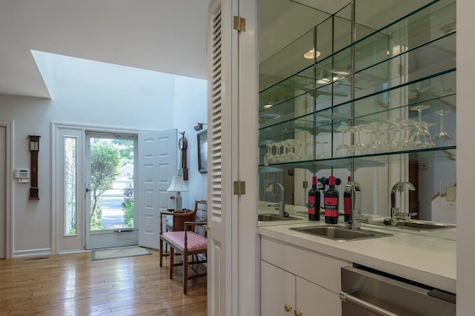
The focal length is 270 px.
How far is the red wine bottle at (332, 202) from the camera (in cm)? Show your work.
Opposite edges: (331, 175), (331, 224)
Physical size ≈ 32.1 cm
Size in the image = 224 − 175 = 49 px
Distance from the camera = focal length × physical size / size in the image = 270 × 32.1 / 49 = 176.9 cm
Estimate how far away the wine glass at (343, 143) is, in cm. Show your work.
Opposite edges: (345, 126), (341, 156)
Physical size ≈ 21.4 cm
Size in the image = √((345 − 341)² + (156 − 126)²) = 30 px
Distance from the camera = focal length × physical size / size in the image = 270 × 21.4 / 30 = 192.6 cm
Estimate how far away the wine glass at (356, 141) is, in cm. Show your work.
Opposite edges: (356, 125), (358, 154)
Physical size ≈ 18.6 cm
Size in the image = √((358 − 356)² + (154 − 125)²) = 29 px
Distance from the camera = focal length × physical size / size in the image = 270 × 18.6 / 29 = 173.2 cm
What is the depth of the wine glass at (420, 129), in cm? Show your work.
Opposite edges: (419, 105), (421, 148)
Physical size ≈ 22.3 cm
Size in the image = √((421 − 419)² + (148 − 105)²) = 43 px
Distance from the camera = focal length × physical size / size in the image = 270 × 22.3 / 43 = 140.0 cm
